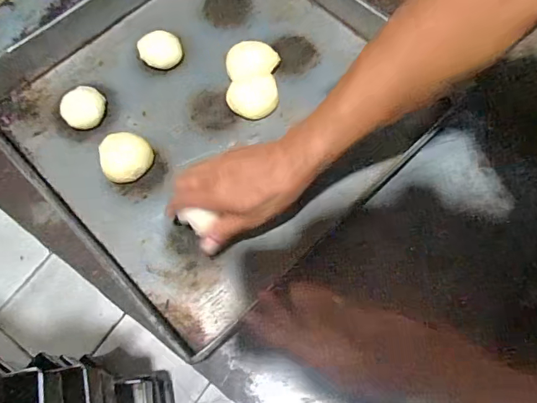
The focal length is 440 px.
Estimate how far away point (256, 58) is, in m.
0.572
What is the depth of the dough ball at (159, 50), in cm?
58.6
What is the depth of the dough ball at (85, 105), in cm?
56.2
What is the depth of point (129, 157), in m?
0.515
